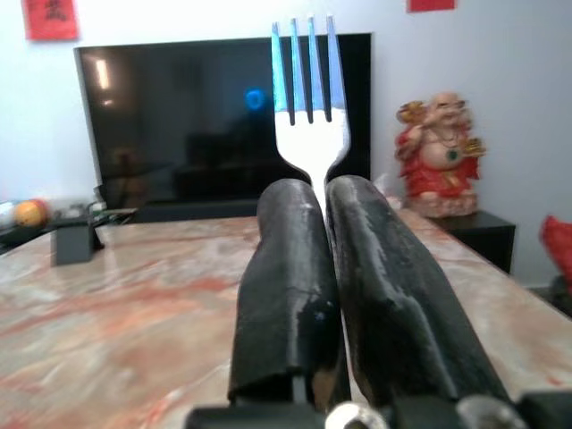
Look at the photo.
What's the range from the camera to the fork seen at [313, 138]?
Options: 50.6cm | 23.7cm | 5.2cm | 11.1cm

11.1cm

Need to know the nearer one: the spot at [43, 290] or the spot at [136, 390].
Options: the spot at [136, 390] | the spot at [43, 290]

the spot at [136, 390]

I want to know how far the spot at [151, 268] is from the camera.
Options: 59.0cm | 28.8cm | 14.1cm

59.0cm

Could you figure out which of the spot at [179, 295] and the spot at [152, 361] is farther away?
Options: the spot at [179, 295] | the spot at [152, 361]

the spot at [179, 295]

